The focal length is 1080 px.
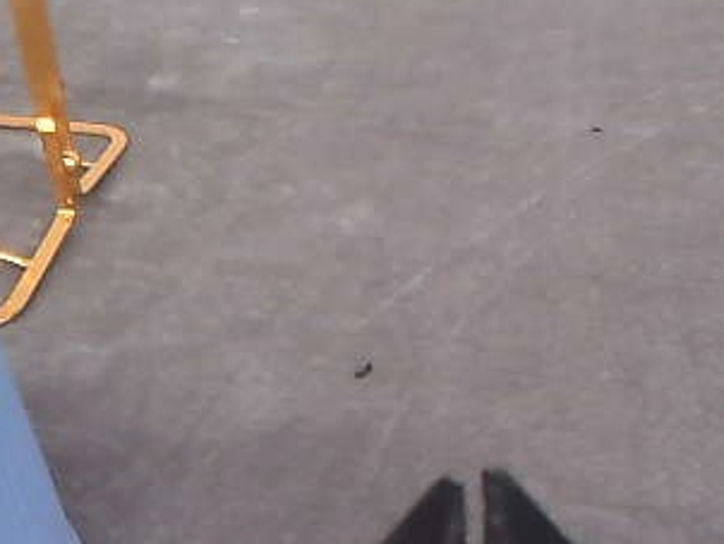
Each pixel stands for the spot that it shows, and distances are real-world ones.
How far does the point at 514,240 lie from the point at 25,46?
16.8 centimetres

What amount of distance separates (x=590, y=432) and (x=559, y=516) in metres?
0.033

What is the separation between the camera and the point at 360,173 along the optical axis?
410mm

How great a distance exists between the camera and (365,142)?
1.410 ft

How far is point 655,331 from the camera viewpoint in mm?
331

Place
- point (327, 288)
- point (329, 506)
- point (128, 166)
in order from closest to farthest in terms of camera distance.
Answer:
point (329, 506), point (327, 288), point (128, 166)

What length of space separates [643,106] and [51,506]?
311 millimetres

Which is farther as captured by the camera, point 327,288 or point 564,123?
point 564,123

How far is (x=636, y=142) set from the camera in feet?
1.416

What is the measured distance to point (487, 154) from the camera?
0.423 meters

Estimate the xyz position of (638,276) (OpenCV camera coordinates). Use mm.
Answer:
(92, 2, 354)

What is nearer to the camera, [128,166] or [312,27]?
[128,166]

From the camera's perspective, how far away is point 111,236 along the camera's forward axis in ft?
1.229

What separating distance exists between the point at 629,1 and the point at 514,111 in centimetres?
15.5

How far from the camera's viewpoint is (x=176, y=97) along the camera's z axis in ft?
1.510

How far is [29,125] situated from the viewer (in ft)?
1.430

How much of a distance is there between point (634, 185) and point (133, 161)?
189 mm

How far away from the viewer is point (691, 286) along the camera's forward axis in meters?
0.350

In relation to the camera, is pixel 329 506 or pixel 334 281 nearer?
pixel 329 506

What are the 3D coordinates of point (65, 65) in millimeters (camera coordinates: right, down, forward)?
(-127, -89, 484)

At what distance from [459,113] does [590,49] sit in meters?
0.099

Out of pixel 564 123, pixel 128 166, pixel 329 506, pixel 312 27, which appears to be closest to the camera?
pixel 329 506

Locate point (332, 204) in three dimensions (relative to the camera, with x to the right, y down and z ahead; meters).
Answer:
(-0.011, -0.024, 0.391)
